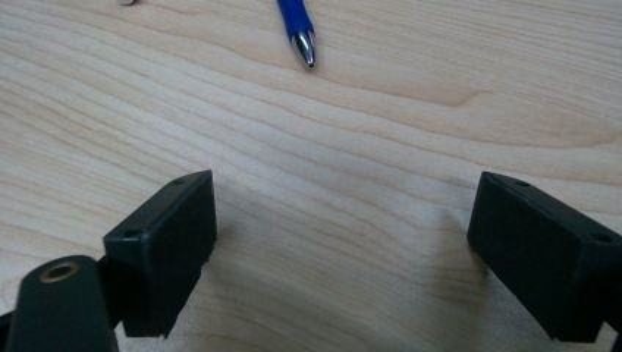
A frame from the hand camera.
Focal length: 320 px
Query: Estimate how far from the lens the surface at (547, 68) is. (in millimeters) No need to be exact.
Result: 134
Query: Let me know the depth of the surface at (93, 301). (in millimeters) No need to be exact.
Result: 51
Query: Guess how far the surface at (194, 113) is from the lens. (in millimeters) No need to be exact.
Result: 124
Query: How far is the surface at (547, 68) away from the surface at (93, 301)? (in millimeters) No need to be exact.
Result: 172
Query: For this image, determine the depth of the surface at (489, 302). (in millimeters) No need to be exact.
Result: 92
Query: Along the viewing direction, how far away is the surface at (22, 182)? (in millimeters) No need to be exact.
Result: 111
